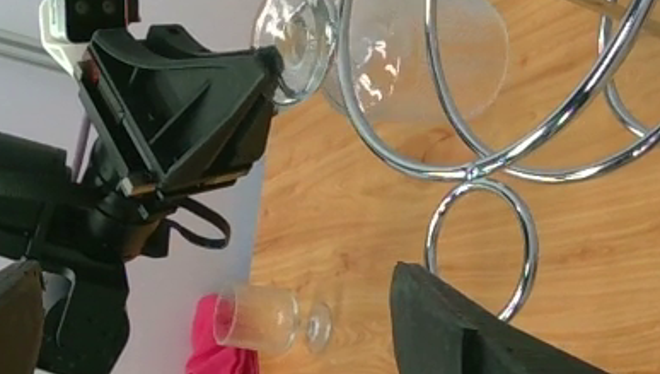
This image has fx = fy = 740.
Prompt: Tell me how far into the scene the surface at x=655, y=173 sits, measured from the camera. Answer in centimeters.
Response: 47.4

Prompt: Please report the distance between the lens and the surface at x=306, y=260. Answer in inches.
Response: 35.3

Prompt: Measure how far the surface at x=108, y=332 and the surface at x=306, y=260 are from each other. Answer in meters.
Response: 0.449

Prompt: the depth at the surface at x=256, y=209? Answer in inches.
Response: 44.4

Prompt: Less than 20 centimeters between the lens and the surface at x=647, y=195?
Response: nope

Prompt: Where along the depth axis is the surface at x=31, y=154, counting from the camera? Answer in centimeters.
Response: 42.1

